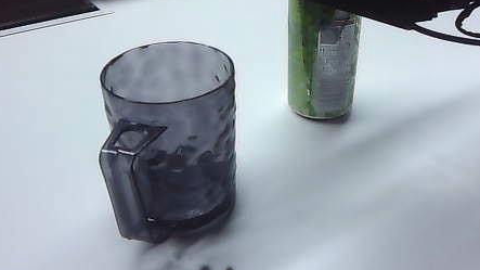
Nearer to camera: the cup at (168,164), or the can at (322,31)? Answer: cup
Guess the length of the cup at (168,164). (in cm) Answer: 11.6
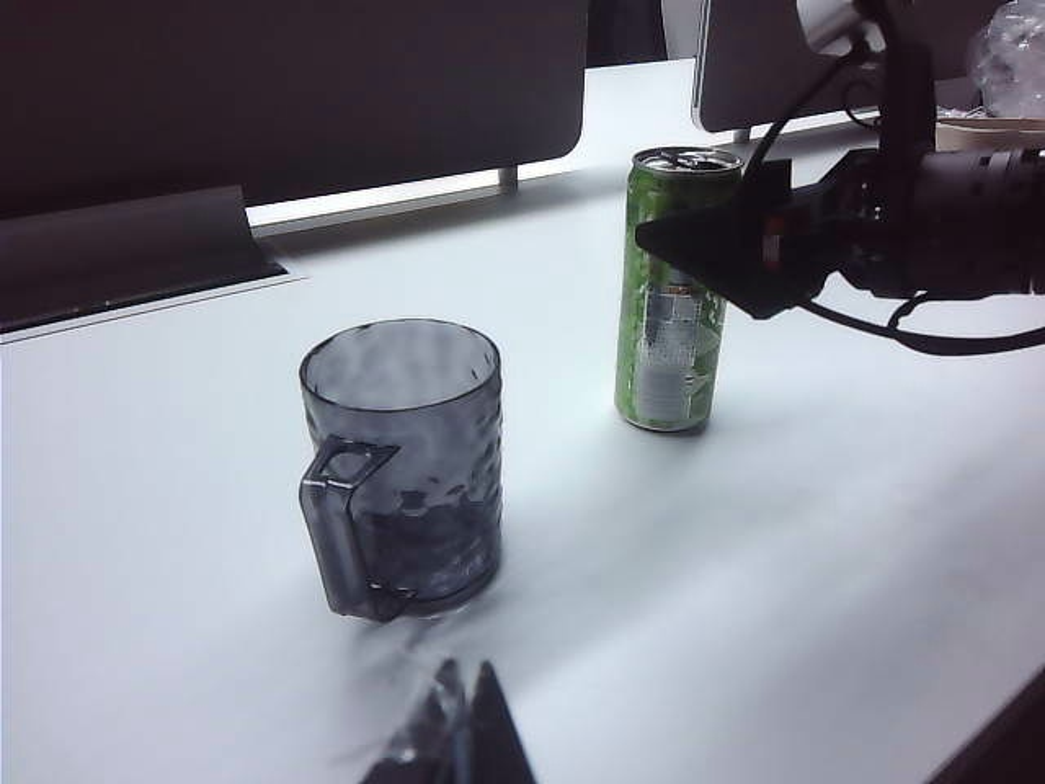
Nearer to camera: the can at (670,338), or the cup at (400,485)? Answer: cup
